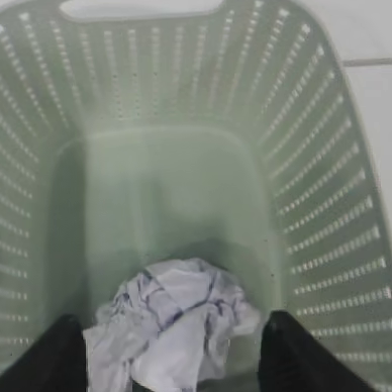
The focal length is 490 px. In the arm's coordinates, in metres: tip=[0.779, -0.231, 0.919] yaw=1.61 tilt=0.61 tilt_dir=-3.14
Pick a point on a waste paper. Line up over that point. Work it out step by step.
Waste paper: pixel (164, 349)
Spot straight below the gripper: (161, 323)
Gap right in the image: about 0.001 m
Gap up in the image: about -0.010 m
Image right, in the arm's axes = (cos(yaw), sin(yaw)) = (cos(1.61), sin(1.61)) = (-0.039, 0.999)
Image up, in the arm's axes = (-sin(yaw), cos(yaw)) = (-0.999, -0.039)
Move = gap right * image right + gap up * image up = 0.001 * (-0.039, 0.999) + (-0.010) * (-0.999, -0.039) = (0.010, 0.001) m
New position = tip + move = (0.779, -0.231) + (0.010, 0.001) = (0.789, -0.230) m
Length of the move = sqrt(0.010^2 + 0.001^2) = 0.010 m
Lined up before the move (within 0.02 m)? 0.010 < 0.02, so yes
